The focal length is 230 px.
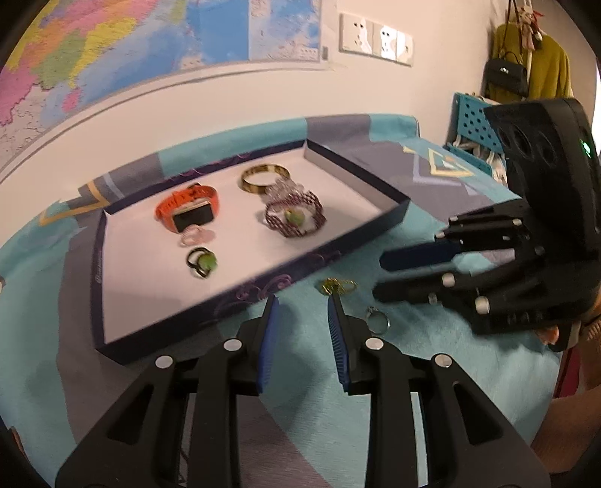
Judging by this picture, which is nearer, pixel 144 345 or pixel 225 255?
pixel 144 345

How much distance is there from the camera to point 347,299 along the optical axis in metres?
0.167

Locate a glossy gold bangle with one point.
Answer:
(265, 176)

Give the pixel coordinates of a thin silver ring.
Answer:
(378, 319)

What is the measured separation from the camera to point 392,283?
0.130 m

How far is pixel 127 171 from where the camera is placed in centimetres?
24.8

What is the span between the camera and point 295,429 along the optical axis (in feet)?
0.328

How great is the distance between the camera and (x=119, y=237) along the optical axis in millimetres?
201

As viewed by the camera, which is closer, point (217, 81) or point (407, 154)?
point (217, 81)

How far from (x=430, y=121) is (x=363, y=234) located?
2.196ft

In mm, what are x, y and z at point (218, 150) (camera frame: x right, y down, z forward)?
(-127, -138, 314)

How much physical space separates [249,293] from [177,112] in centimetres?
28.8

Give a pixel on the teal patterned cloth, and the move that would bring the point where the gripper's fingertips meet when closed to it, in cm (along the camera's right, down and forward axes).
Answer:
(432, 338), offset (9.6, 3.6, 0.9)

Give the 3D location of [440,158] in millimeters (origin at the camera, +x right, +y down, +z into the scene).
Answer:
(281, -171, 388)

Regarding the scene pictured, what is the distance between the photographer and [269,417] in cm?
10.5

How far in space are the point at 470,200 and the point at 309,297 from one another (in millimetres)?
295

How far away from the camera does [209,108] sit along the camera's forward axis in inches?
11.21

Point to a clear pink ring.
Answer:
[197, 237]

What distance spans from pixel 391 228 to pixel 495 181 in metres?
0.355

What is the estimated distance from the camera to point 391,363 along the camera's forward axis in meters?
0.064

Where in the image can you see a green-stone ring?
(203, 262)

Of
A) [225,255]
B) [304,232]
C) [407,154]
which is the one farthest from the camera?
[407,154]

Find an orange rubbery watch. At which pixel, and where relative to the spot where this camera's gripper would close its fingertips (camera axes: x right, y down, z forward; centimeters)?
(188, 208), offset (-10.8, -6.6, 6.9)
